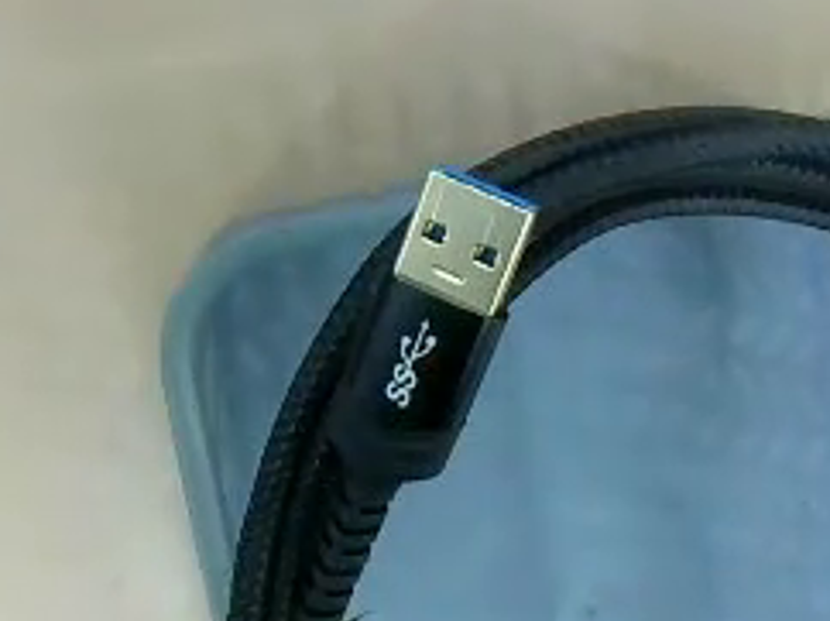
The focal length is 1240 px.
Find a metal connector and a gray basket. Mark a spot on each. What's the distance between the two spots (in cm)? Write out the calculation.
Metal connector: at (464, 245), depth ≈ 12.6 cm
Gray basket: at (684, 615), depth ≈ 38.0 cm
Difference across the image ≈ 14.9 cm
Depth difference = 38.0 − 12.6 = 25.4 cm
Straight-line distance = √(difference across the image² + depth difference²) = √(14.9² + 25.4²) = 29.4 cm
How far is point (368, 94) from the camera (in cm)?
33.8
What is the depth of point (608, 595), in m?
0.377
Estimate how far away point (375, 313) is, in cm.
12.8
